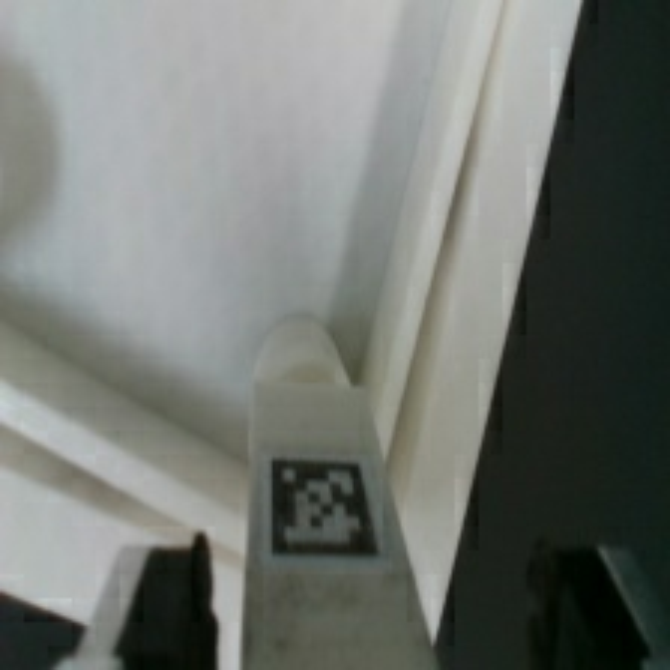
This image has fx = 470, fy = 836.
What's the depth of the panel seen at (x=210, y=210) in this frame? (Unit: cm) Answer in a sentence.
Measured from the camera, the panel seen at (x=210, y=210) is 15.6 cm away.
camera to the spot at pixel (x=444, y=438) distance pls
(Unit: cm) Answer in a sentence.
The spot at pixel (x=444, y=438) has a depth from the camera of 14.8 cm.
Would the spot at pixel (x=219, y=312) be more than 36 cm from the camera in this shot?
no
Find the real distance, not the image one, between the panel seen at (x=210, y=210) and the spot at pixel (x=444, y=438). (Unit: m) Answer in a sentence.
Measured in 3D, the distance from the panel seen at (x=210, y=210) to the spot at pixel (x=444, y=438) is 0.086 m.
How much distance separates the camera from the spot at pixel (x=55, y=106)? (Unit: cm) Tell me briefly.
The spot at pixel (x=55, y=106) sits 14.6 cm from the camera.
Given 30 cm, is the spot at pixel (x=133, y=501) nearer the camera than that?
yes
